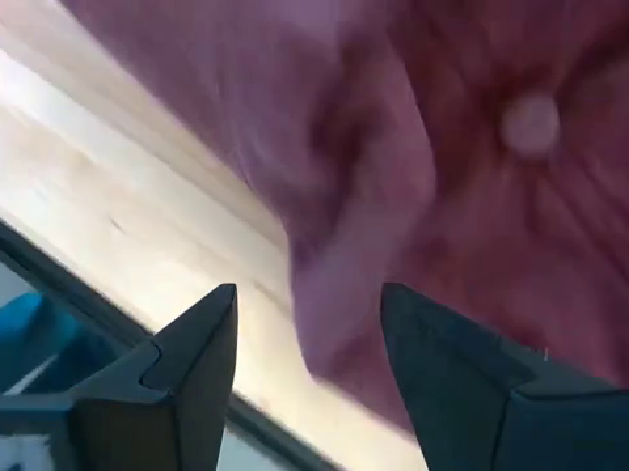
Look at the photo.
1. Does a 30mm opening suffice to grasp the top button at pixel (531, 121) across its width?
yes
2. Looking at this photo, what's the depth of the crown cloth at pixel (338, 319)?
151mm
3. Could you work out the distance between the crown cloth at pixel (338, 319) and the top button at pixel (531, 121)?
91mm
